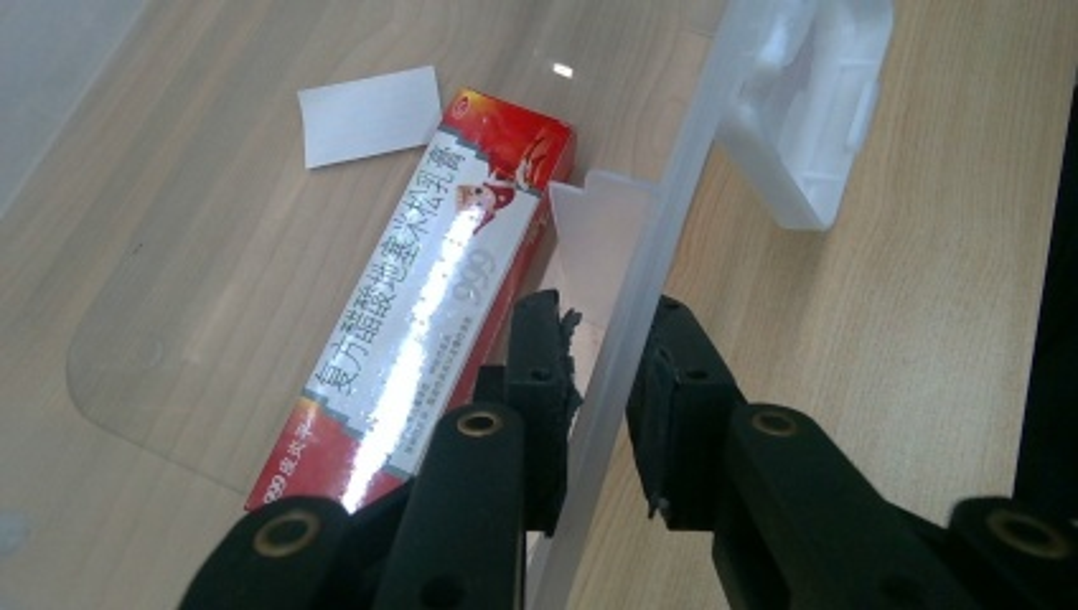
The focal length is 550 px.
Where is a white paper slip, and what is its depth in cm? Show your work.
Position in the image: (369, 115)
Opposite edges: (303, 130), (438, 104)
Size in the image = sqrt((438 - 303)^2 + (130 - 104)^2) = 137 px
True size: about 5.2 cm
Depth = focal length * true size / size in the image = 550 * 5.2 / 137 = 20.9 cm
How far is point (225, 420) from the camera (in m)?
0.183
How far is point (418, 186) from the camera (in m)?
0.174
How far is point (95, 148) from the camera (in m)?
0.214
